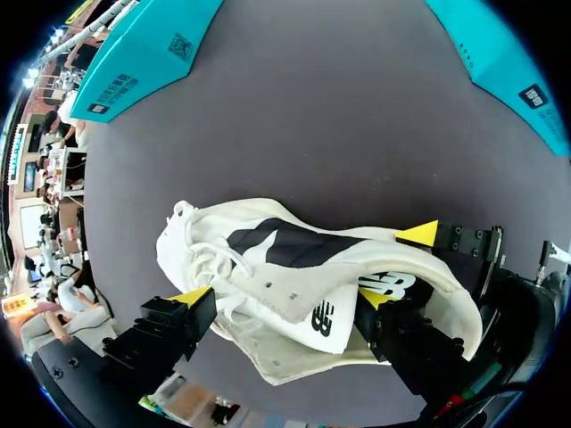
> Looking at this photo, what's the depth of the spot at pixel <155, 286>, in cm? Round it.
26
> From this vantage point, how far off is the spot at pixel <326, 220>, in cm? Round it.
17
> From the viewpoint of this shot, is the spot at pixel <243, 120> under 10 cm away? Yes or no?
no
